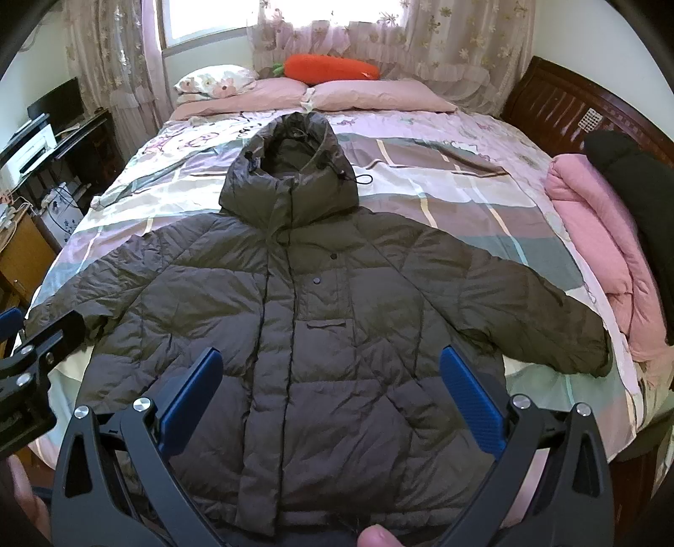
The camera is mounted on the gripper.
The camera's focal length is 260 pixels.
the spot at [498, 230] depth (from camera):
19.4 inches.
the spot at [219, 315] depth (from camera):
13.5 inches.
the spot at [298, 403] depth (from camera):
10.4 inches.
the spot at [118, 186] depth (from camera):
23.1 inches.
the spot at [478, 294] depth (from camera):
13.6 inches.
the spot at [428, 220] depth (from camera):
19.4 inches.
